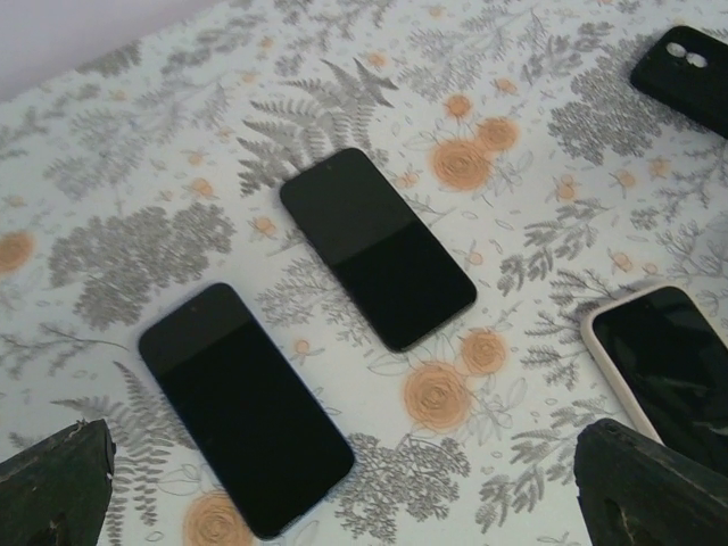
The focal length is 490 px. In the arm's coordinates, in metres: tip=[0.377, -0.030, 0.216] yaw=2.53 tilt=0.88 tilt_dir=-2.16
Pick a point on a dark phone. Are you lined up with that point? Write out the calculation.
Dark phone: pixel (240, 404)
Going straight down, the gripper lands at: (353, 485)
Error right in the picture ≈ -0.066 m
Error up in the picture ≈ 0.045 m
Picture right, in the arm's axes = (cos(yaw), sin(yaw)) = (cos(2.53), sin(2.53)) = (-0.819, 0.574)
Picture up, in the arm's axes = (-sin(yaw), cos(yaw)) = (-0.574, -0.819)
Move = error right × picture right + error up × picture up = -0.066 × (-0.819, 0.574) + 0.045 × (-0.574, -0.819) = (0.028, -0.075) m
Target = tip + move = (0.377, -0.030) + (0.028, -0.075) = (0.405, -0.105) m
Length of the move = √(0.028² + (-0.075)²) = 0.080 m
Lined up (within 0.02 m)? 0.080 ≥ 0.02, so no
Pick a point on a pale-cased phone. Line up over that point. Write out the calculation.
Pale-cased phone: pixel (696, 393)
Going straight down, the gripper lands at: (353, 485)
Error right in the picture ≈ 0.202 m
Error up in the picture ≈ 0.048 m
Picture right, in the arm's axes = (cos(yaw), sin(yaw)) = (cos(2.53), sin(2.53)) = (-0.819, 0.574)
Picture up, in the arm's axes = (-sin(yaw), cos(yaw)) = (-0.574, -0.819)
Move = error right × picture right + error up × picture up = 0.202 × (-0.819, 0.574) + 0.048 × (-0.574, -0.819) = (-0.193, 0.077) m
Target = tip + move = (0.377, -0.030) + (-0.193, 0.077) = (0.184, 0.047) m
Length of the move = √((-0.193)² + 0.077²) = 0.208 m
Lined up before moving (within 0.02 m)? 0.208 ≥ 0.02, so no
